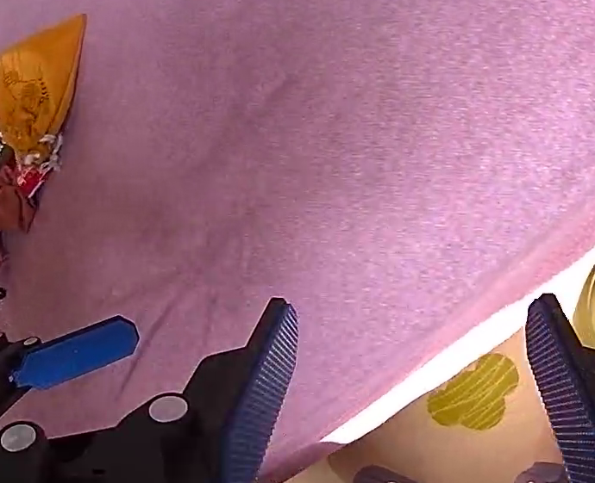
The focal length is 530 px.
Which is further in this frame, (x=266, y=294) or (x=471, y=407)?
(x=471, y=407)

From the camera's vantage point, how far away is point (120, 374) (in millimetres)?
358

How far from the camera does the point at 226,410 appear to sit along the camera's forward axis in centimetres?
9.0

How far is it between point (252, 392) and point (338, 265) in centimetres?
17.3

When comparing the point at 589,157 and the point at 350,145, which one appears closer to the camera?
the point at 589,157

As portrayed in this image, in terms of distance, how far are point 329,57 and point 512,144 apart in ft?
0.346

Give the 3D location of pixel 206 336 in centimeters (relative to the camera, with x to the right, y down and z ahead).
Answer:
(-5.5, 5.6, 30.9)

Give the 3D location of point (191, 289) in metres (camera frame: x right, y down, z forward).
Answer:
(-0.064, 0.030, 0.316)

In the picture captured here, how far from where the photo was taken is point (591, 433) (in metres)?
0.074

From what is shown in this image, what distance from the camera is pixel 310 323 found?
11.11 inches

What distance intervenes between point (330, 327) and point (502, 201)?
0.112m

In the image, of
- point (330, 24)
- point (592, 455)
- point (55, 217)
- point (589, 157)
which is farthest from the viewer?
point (55, 217)

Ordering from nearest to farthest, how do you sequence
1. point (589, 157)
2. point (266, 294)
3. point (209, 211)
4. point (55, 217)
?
point (589, 157), point (266, 294), point (209, 211), point (55, 217)

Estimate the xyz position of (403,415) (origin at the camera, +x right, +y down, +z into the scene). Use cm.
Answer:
(15.6, 27.8, 79.5)

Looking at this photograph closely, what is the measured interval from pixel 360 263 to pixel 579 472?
18.8 centimetres

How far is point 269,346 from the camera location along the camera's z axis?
0.355 ft

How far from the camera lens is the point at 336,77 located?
261mm

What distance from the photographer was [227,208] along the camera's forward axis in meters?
0.303

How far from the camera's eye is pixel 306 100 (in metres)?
0.273

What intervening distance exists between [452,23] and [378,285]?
13.4 centimetres

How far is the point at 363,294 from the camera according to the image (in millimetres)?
269

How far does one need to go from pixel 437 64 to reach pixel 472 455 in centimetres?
68.1

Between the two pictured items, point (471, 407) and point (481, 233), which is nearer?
point (481, 233)
